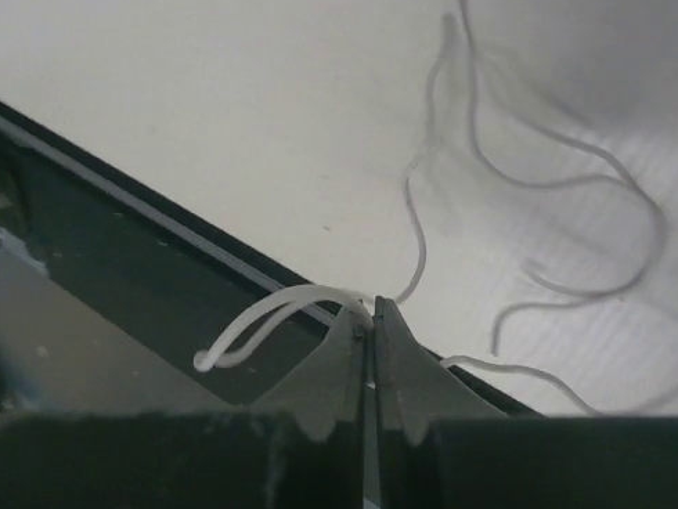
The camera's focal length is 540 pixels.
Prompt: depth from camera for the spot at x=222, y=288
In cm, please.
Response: Around 34.5 centimeters.

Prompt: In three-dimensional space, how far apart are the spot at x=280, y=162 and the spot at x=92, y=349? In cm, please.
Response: Around 36.3 centimeters.

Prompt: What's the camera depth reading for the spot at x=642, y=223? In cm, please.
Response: Around 17.9 centimeters.

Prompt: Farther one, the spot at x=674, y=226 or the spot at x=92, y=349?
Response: The spot at x=92, y=349.

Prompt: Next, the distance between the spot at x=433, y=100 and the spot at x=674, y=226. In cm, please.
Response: Around 9.4 centimeters.

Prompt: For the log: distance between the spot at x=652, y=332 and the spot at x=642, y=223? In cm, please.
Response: Around 4.8 centimeters.

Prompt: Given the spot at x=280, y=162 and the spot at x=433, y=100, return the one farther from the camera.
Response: The spot at x=280, y=162.

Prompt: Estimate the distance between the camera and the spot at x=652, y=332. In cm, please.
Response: Around 19.8 centimeters.

